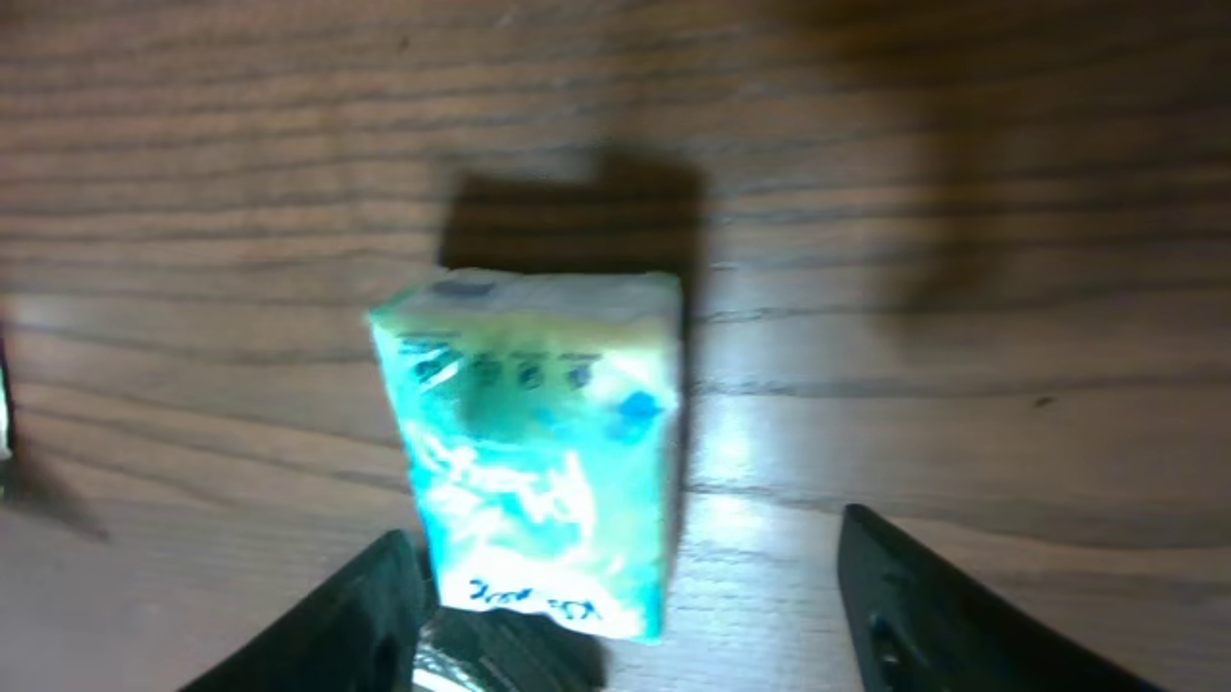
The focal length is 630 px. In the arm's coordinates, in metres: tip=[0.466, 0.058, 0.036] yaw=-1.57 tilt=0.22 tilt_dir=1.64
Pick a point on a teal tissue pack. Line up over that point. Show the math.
Teal tissue pack: at (527, 356)
Spot straight below the gripper: (623, 523)
Offset right in the picture: about -0.015 m
Offset up in the picture: about 0.029 m
Picture right, in the arm's axes = (cos(yaw), sin(yaw)) = (cos(-1.57), sin(-1.57)) = (0.001, -1.000)
Picture up, in the arm's axes = (-sin(yaw), cos(yaw)) = (1.000, 0.001)
Move = offset right * picture right + offset up * picture up = -0.015 * (0.001, -1.000) + 0.029 * (1.000, 0.001) = (0.029, 0.015) m
New position = tip + move = (0.466, 0.058) + (0.029, 0.015) = (0.495, 0.073) m
Length of the move = sqrt(0.029^2 + 0.015^2) = 0.033 m
Lined up to begin with (within 0.02 m)? 0.033 >= 0.02, so no
